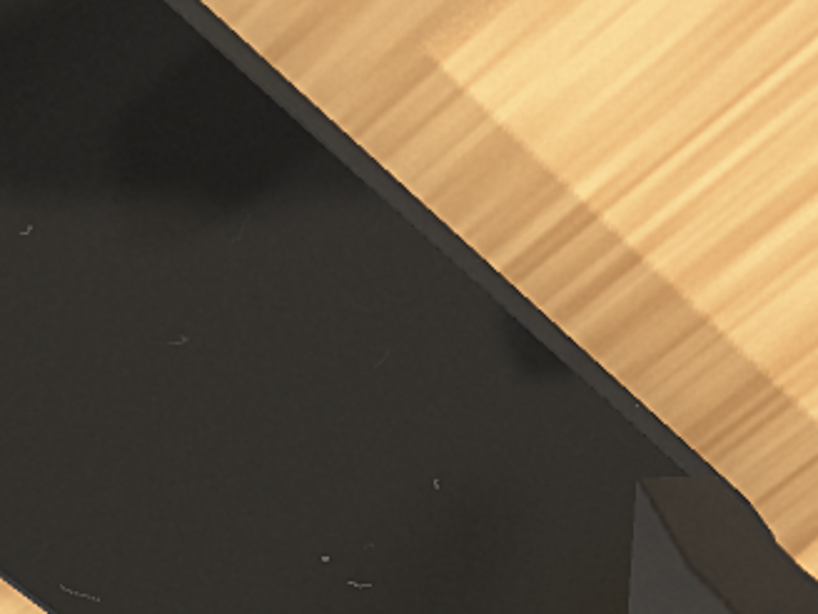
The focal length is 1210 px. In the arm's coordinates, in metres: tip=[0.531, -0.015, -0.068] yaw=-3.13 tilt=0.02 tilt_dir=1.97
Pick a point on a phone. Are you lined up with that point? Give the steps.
Phone: at (123, 313)
Spot straight below the gripper: (210, 425)
Error right in the picture ≈ -0.011 m
Error up in the picture ≈ 0.015 m
Picture right, in the arm's axes = (cos(yaw), sin(yaw)) = (cos(-3.13), sin(-3.13)) = (-1.000, -0.012)
Picture up, in the arm's axes = (-sin(yaw), cos(yaw)) = (0.012, -1.000)
Move = error right * picture right + error up * picture up = -0.011 * (-1.000, -0.012) + 0.015 * (0.012, -1.000) = (0.011, -0.015) m
New position = tip + move = (0.531, -0.015) + (0.011, -0.015) = (0.542, -0.030) m
Distance to move = sqrt(0.011^2 + (-0.015)^2) = 0.019 m
Lined up (within 0.02 m)? 0.019 < 0.02, so yes
